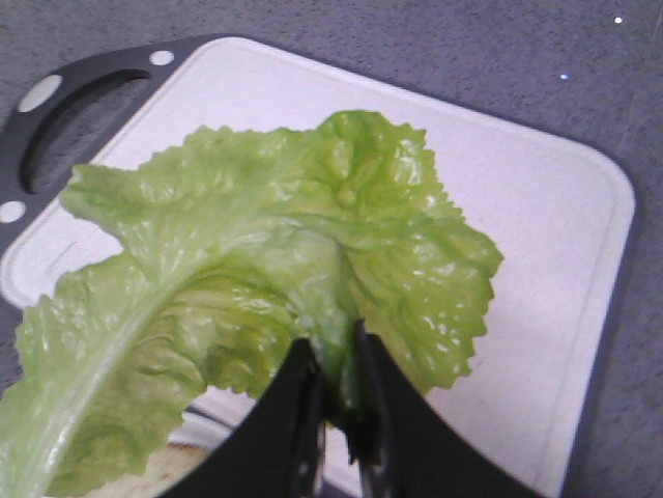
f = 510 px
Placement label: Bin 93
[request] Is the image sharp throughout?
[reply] No, the area near the bottom centre is noticeably blurred.
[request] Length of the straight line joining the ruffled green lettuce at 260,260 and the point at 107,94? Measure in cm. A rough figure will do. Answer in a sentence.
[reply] The point at 107,94 lies at a distance from the ruffled green lettuce at 260,260 of about 29 cm.
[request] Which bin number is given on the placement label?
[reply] The placement label gives bin number 93.
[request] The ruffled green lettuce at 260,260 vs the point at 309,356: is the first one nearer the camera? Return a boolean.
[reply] False
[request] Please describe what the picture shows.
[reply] A ruffled green lettuce leaf is held by dark gripper fingers in front of a white cutting board with a black handle.
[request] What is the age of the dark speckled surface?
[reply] The photo cannot show that.
